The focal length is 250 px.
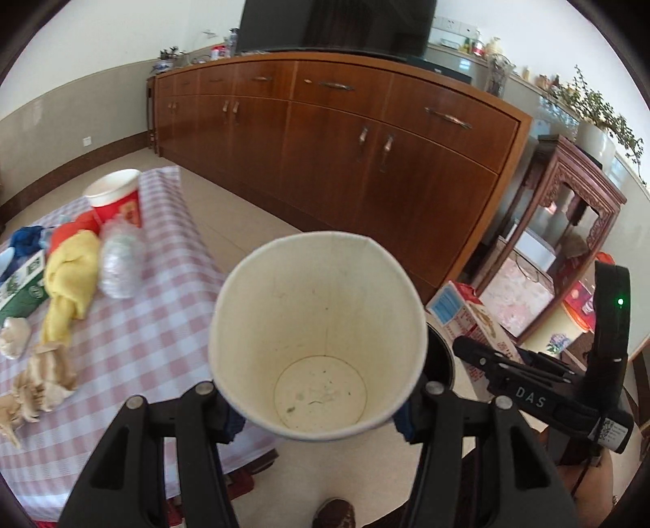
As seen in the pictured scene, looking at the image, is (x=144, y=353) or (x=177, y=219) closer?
(x=144, y=353)

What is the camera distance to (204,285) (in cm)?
22.4

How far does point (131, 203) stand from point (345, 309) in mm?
269

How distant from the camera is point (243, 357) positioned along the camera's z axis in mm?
89

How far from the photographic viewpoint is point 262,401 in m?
0.098

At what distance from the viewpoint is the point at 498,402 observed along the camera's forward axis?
62 millimetres

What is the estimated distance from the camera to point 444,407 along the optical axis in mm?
65

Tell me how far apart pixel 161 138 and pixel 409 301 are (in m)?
2.266

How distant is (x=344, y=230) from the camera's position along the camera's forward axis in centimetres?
94.3

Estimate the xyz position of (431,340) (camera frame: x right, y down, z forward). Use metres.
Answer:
(0.256, 0.144, 0.504)

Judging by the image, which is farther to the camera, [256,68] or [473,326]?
[256,68]

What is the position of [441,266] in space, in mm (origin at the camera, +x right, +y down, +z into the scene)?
(415, -35, 759)

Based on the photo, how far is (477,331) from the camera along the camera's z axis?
0.510 ft

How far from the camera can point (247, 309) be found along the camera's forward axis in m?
0.093

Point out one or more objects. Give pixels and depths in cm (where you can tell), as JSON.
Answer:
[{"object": "yellow cloth", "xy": [71, 268]}, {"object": "red cup", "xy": [116, 199], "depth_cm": 19.5}, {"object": "empty paper cup", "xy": [321, 325], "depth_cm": 12.0}, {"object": "crushed plastic bottle", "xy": [120, 260], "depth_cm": 17.0}, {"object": "green carton", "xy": [24, 284]}, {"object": "carved stand", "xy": [588, 172]}]

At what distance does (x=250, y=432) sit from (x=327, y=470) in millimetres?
476

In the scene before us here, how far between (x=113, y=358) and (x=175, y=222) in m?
0.200

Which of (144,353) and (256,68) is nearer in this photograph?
(144,353)
